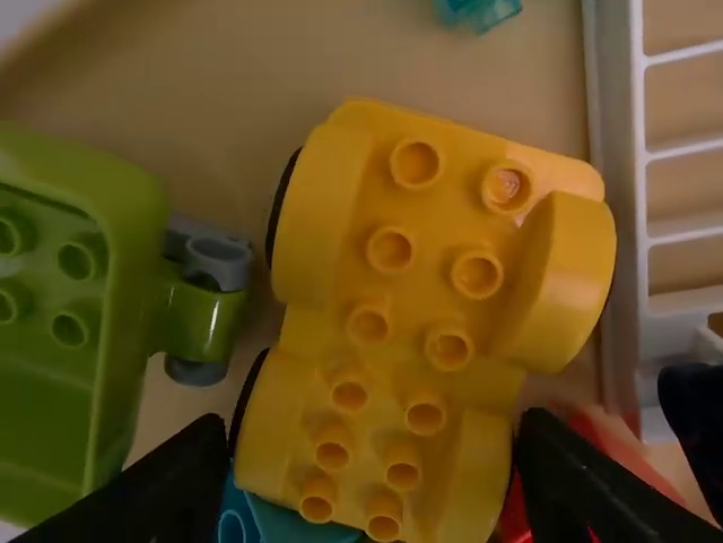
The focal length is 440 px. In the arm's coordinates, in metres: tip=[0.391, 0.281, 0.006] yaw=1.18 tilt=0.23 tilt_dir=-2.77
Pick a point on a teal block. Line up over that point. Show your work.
Teal block: pixel (282, 522)
Going straight down, the gripper lands at: (373, 436)
Offset right in the picture ≈ -0.017 m
Offset up in the picture ≈ -0.016 m
Picture right, in the arm's axes = (cos(yaw), sin(yaw)) = (cos(1.18), sin(1.18)) = (0.381, 0.925)
Picture up, in the arm's axes = (-sin(yaw), cos(yaw)) = (-0.925, 0.381)
Move = offset right * picture right + offset up * picture up = -0.017 * (0.381, 0.925) + (-0.016) * (-0.925, 0.381) = (0.008, -0.022) m
Target = tip + move = (0.391, 0.281) + (0.008, -0.022) = (0.399, 0.259) m
Distance to move = sqrt(0.008^2 + (-0.022)^2) = 0.023 m
Lined up to begin with (within 0.02 m)? 0.023 >= 0.02, so no
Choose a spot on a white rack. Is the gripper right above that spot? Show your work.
White rack: pixel (618, 203)
Going straight down, the gripper lands at: (373, 436)
Offset right in the picture ≈ 0.050 m
Offset up in the picture ≈ 0.047 m
Picture right, in the arm's axes = (cos(yaw), sin(yaw)) = (cos(1.18), sin(1.18)) = (0.381, 0.925)
Picture up, in the arm's axes = (-sin(yaw), cos(yaw)) = (-0.925, 0.381)
Move = offset right * picture right + offset up * picture up = 0.050 * (0.381, 0.925) + 0.047 * (-0.925, 0.381) = (-0.024, 0.064) m
Target = tip + move = (0.391, 0.281) + (-0.024, 0.064) = (0.367, 0.345) m
Distance to move = sqrt((-0.024)^2 + 0.064^2) = 0.068 m
Lined up (within 0.02 m)? 0.068 >= 0.02, so no
